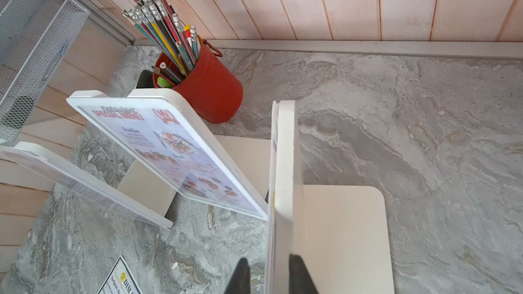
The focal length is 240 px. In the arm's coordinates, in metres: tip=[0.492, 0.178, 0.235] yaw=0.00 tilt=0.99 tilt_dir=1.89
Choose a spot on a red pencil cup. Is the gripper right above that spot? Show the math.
Red pencil cup: at (212, 90)
Where the gripper would land: (273, 271)
Offset right in the image ≈ -0.172 m
Offset up in the image ≈ 0.223 m
Image right, in the arm's axes = (cos(yaw), sin(yaw)) = (cos(0.00), sin(0.00)) = (1.000, 0.000)
Image up, in the arm's axes = (-sin(yaw), cos(yaw)) = (0.000, 1.000)
Move = offset right * image right + offset up * image up = -0.172 * (1.000, 0.000) + 0.223 * (0.000, 1.000) = (-0.172, 0.223) m
Goal = tip + move = (0.492, 0.178) + (-0.172, 0.223) = (0.320, 0.401) m
Length of the move = sqrt((-0.172)^2 + 0.223^2) = 0.282 m
Lined up (within 0.02 m)? 0.282 >= 0.02, so no
